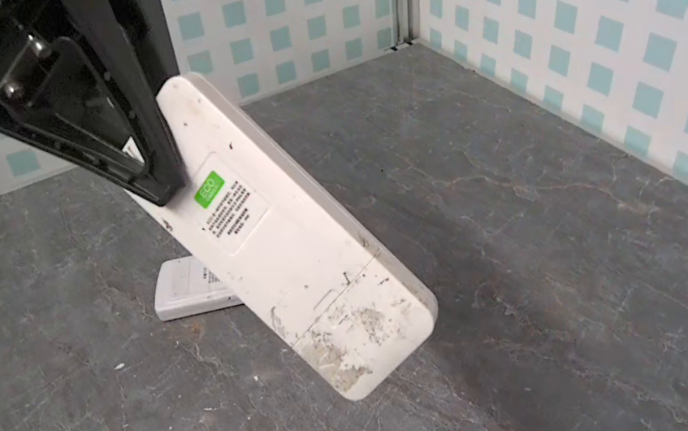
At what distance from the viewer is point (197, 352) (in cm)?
43.1

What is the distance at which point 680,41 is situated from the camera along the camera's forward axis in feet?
1.635

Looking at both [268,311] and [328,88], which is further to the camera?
[328,88]

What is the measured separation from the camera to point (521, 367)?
0.386 metres

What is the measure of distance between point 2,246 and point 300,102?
35.4cm

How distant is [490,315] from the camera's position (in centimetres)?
42.2

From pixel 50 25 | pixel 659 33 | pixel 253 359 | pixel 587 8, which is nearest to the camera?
pixel 50 25

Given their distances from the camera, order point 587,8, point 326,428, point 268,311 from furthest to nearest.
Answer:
point 587,8, point 326,428, point 268,311

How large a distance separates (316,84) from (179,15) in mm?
192

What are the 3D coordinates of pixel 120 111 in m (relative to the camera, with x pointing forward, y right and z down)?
(0.209, -0.084, -0.037)

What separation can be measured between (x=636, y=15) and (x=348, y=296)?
1.571 feet

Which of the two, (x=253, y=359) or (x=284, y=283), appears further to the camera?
(x=253, y=359)

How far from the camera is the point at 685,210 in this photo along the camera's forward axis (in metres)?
0.479

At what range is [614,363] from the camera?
37.8 cm

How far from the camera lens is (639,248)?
451 mm

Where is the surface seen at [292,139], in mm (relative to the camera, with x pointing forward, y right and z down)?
(640, -58, -85)

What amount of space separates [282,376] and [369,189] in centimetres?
21.1

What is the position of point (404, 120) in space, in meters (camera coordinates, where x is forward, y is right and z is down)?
(0.646, 0.073, -0.108)

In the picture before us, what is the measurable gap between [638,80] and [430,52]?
0.994 feet

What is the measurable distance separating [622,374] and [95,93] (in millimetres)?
359

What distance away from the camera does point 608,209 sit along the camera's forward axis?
491 millimetres

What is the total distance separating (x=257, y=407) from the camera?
15.36 inches

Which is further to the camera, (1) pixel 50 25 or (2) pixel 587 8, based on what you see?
(2) pixel 587 8
